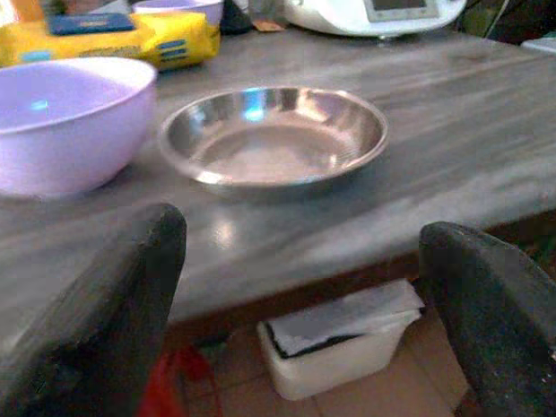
The additional distance from the camera to pixel <404, 13>, beyond pixel <305, 261>, is 14 inches.
From the viewpoint of this photo, the steel dish seen at <273, 146> is 11 inches away.
Relative to the camera, pixel <286, 49> sits at a depth of 21 inches.
The distance between the lens and pixel <247, 240> is 8 inches.
The range from the camera to pixel <307, 10> is 23 inches.
In camera coordinates, pixel <168, 65> has a depth of 17 inches.
